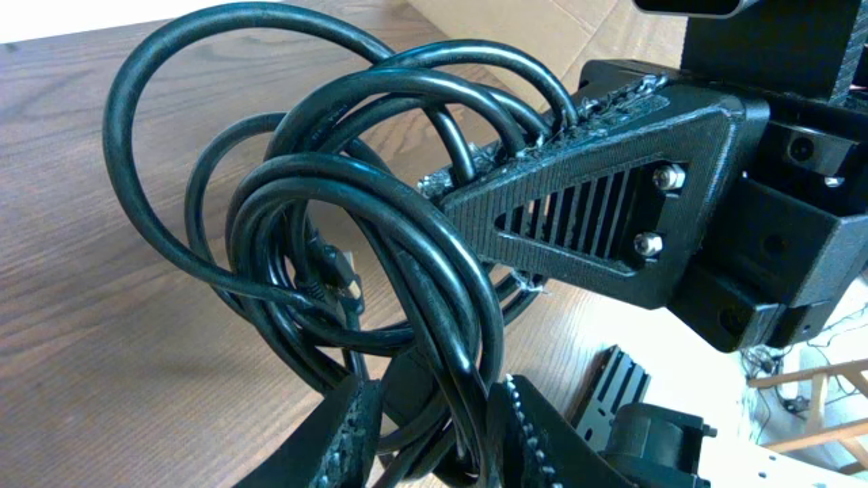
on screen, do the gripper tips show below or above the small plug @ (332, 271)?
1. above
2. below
2. below
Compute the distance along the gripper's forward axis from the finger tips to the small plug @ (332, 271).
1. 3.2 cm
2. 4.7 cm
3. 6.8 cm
2. 4.7 cm
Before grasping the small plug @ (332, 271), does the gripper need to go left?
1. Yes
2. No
1. Yes
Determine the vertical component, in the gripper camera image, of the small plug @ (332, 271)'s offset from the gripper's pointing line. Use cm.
up by 0.5 cm
